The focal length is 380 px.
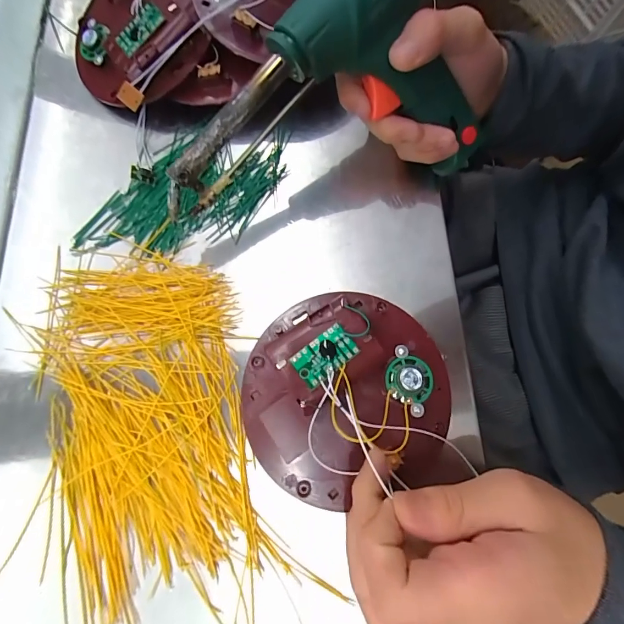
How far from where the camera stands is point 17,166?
0.269 m

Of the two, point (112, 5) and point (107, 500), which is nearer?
point (107, 500)

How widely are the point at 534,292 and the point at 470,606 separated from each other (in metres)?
0.284

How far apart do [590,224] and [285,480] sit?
1.020 feet

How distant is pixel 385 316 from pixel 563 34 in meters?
0.895

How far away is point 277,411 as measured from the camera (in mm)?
235

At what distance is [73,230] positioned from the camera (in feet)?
0.854

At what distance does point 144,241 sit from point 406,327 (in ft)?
0.599

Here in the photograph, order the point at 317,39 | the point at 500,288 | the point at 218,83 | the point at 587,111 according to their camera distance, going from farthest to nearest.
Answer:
1. the point at 500,288
2. the point at 587,111
3. the point at 218,83
4. the point at 317,39

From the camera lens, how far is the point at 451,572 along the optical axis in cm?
14.7

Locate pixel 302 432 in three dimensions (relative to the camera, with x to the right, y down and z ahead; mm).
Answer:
(-5, 69, 233)

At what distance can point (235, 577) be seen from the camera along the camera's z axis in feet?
0.733

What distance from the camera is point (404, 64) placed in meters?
0.188

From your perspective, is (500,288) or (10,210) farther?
(500,288)

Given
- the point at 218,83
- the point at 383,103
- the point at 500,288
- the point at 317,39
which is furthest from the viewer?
the point at 500,288

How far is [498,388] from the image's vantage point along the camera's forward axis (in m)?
0.364

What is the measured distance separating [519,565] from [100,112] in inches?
14.30

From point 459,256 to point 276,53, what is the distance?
0.271 m

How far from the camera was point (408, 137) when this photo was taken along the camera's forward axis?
8.86 inches

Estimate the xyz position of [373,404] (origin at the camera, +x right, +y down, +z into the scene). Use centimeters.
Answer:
(3.8, 5.4, 23.4)

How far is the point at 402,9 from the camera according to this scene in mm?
182

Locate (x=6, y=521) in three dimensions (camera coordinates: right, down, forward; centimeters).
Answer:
(-28.9, 19.6, 39.6)

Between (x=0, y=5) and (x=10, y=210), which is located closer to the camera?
(x=10, y=210)
